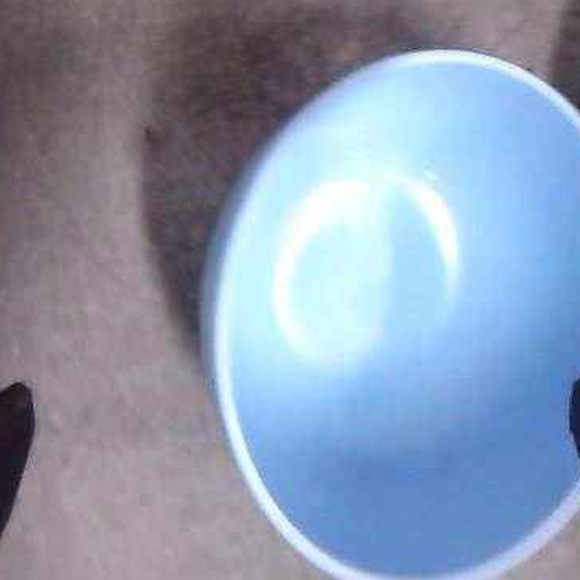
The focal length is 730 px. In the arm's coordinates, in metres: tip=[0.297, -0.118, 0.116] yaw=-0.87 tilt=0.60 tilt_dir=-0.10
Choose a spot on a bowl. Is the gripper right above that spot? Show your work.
Bowl: at (418, 276)
Spot straight below the gripper: (229, 369)
Offset right in the picture ≈ 0.088 m
Offset up in the picture ≈ 0.017 m
Picture right, in the arm's axes = (cos(yaw), sin(yaw)) = (cos(-0.87), sin(-0.87)) = (0.645, -0.764)
Picture up, in the arm's axes = (-sin(yaw), cos(yaw)) = (0.764, 0.645)
Move = offset right * picture right + offset up * picture up = 0.088 * (0.645, -0.764) + 0.017 * (0.764, 0.645) = (0.070, -0.056) m
Goal = tip + move = (0.297, -0.118) + (0.070, -0.056) = (0.367, -0.174) m
Length of the move = sqrt(0.070^2 + (-0.056)^2) = 0.090 m
Lined up (within 0.02 m)? 0.090 >= 0.02, so no
